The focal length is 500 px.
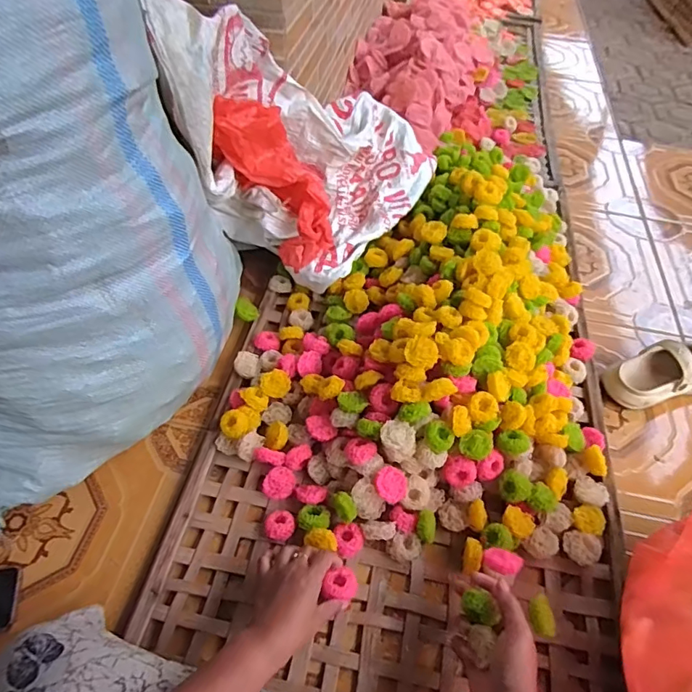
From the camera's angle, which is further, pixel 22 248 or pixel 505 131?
pixel 505 131

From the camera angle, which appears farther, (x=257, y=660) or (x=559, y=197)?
(x=559, y=197)

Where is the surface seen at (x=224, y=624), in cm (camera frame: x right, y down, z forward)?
(-14.8, 33.7, 57.6)

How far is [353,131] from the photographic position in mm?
982

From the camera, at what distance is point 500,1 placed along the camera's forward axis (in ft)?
7.529

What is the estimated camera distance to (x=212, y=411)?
79.4cm

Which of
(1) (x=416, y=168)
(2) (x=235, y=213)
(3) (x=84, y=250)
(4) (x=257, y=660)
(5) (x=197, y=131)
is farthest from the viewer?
(1) (x=416, y=168)

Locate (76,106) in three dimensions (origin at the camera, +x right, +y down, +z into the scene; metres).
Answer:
(-0.242, -0.211, 0.463)

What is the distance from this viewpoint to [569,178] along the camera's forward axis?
139.0 centimetres

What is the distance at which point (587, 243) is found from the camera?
1.192 metres

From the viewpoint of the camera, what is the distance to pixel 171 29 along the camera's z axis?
63.5cm

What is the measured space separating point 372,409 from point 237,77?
0.547 meters

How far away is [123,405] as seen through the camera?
0.635m

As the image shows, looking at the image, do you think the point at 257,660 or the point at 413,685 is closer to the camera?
the point at 257,660

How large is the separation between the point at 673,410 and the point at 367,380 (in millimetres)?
569

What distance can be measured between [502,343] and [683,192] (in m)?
0.957

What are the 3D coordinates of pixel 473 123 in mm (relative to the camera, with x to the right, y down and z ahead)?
(347, -607, 1469)

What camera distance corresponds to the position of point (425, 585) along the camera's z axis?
0.630m

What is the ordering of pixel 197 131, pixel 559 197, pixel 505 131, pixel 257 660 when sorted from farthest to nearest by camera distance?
pixel 505 131 → pixel 559 197 → pixel 197 131 → pixel 257 660

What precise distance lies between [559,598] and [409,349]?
0.375 metres

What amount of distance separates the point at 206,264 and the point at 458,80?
45.69 inches

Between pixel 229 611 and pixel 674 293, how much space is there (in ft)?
3.462

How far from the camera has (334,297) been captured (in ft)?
3.076
